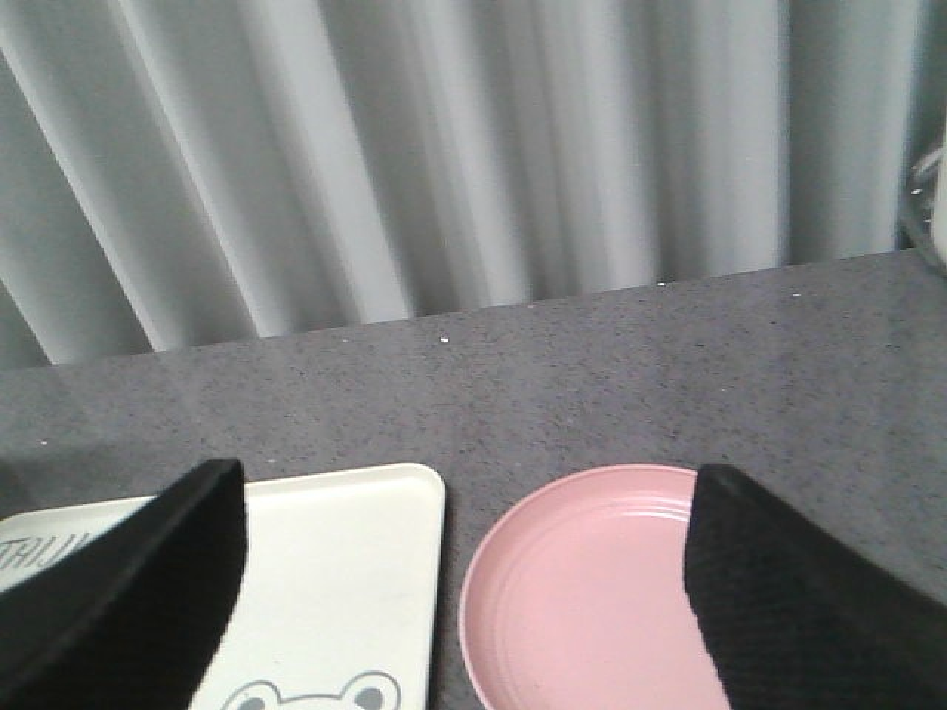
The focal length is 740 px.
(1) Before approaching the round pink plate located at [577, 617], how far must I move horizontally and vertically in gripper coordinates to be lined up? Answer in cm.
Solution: 6.1 centimeters to the right; 22.6 centimeters down
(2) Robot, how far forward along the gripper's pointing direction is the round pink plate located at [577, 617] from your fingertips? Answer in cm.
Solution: roughly 22.7 centimeters
